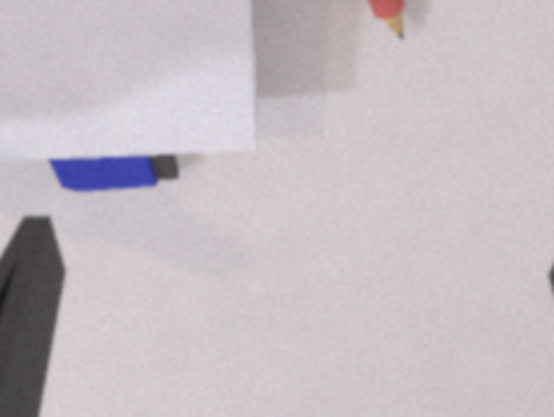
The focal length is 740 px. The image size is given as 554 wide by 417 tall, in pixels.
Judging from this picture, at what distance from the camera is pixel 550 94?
0.278 m

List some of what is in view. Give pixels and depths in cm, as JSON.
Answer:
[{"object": "plug", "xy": [115, 171], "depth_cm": 28.6}]

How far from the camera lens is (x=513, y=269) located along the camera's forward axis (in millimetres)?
375

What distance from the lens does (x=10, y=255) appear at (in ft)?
0.330

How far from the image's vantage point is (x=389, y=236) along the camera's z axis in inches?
13.70

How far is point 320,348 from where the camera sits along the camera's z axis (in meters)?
0.436

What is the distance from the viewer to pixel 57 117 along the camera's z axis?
0.241m

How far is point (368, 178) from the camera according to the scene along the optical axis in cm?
31.3
